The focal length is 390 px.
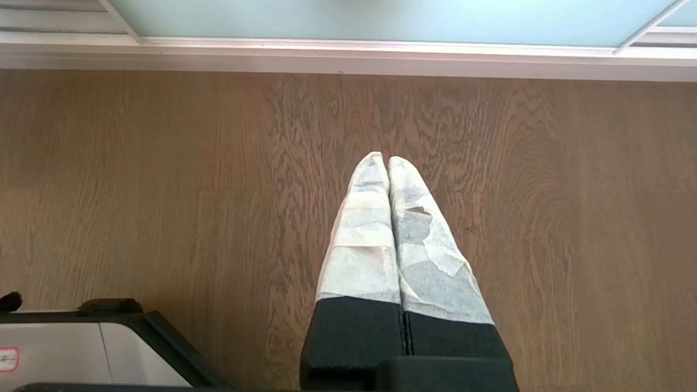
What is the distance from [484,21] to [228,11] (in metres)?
0.388

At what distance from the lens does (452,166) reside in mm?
703

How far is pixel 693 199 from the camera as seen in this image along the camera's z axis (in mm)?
709

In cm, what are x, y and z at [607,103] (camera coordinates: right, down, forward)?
(48.7, -17.5, 73.1)

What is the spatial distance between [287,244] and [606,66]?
65.3 centimetres

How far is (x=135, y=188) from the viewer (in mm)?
682

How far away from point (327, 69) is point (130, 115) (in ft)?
1.204

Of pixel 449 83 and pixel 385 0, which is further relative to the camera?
pixel 449 83

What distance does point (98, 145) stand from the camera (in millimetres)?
693

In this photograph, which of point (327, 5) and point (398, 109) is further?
point (398, 109)

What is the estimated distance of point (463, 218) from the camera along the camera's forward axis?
686mm

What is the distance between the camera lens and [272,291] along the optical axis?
0.659 meters

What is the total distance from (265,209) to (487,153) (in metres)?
0.407

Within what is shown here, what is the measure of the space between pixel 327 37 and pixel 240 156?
254mm

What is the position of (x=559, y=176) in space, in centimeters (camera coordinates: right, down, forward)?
(37.8, -3.6, 70.4)

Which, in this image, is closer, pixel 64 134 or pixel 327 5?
pixel 327 5

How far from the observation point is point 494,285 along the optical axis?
2.194ft

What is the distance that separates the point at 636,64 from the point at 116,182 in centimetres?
95.1

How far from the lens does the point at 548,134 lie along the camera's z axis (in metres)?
0.717

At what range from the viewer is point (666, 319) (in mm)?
673

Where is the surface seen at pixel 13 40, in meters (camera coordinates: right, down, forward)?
(-0.561, -0.260, 0.647)
